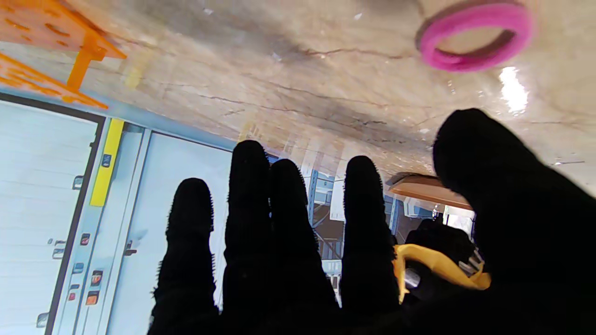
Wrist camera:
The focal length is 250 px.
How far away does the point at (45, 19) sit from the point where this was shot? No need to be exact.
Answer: Depth: 17 centimeters.
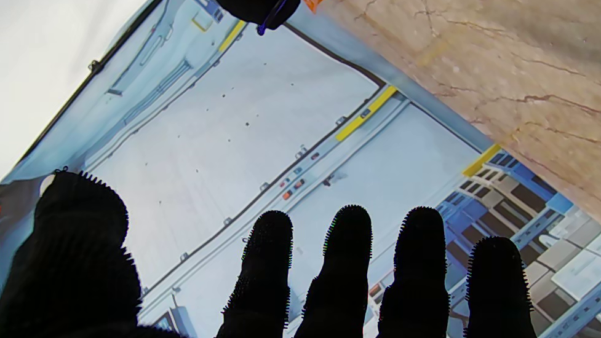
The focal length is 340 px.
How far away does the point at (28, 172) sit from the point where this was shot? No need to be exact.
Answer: Depth: 116 centimeters.
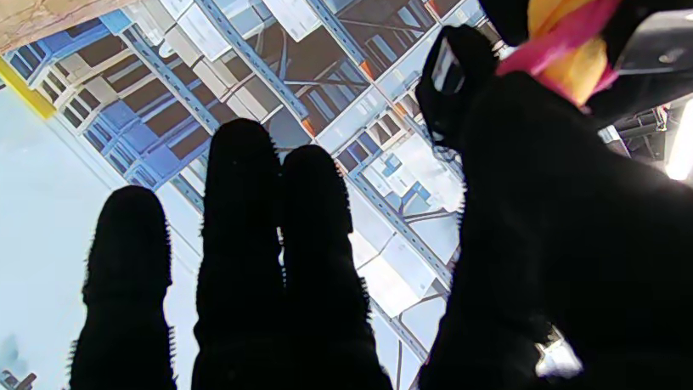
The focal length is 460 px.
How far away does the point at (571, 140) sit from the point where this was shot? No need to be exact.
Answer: Depth: 8 centimeters.
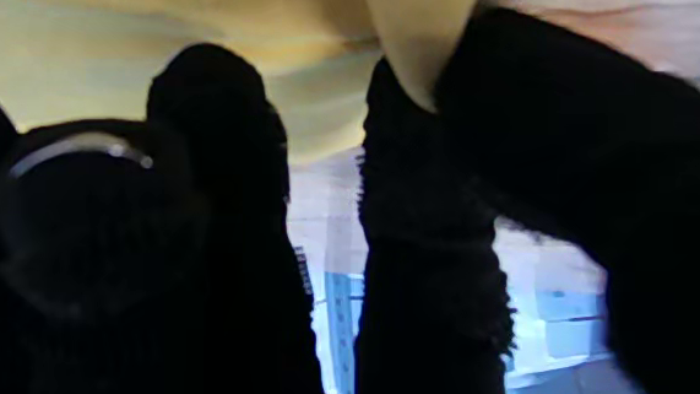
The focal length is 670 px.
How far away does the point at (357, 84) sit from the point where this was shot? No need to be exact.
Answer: Depth: 12 centimeters.
